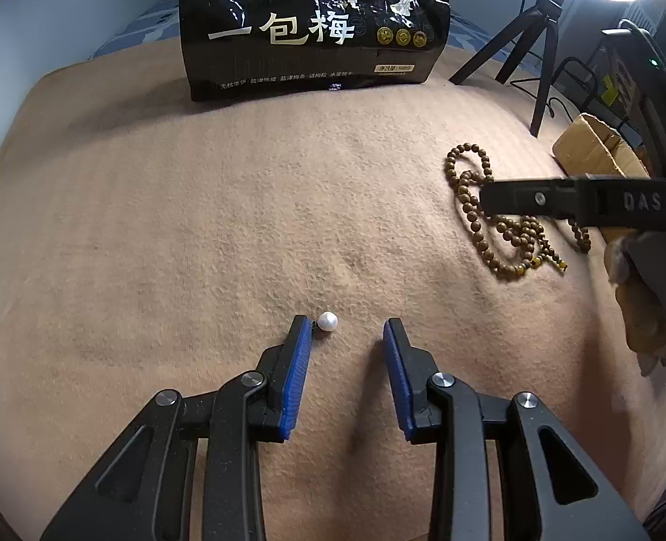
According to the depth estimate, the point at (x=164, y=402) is 6.5 cm from the camera.
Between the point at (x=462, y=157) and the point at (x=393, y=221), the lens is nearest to the point at (x=393, y=221).
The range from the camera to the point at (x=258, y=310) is 12.5 cm.
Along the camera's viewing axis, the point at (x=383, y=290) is 13.8 cm out.
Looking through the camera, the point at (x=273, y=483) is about 9.3 cm away.
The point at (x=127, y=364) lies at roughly 10.2 cm from the camera.
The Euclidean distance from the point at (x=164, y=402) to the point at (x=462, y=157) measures 23.2 cm.
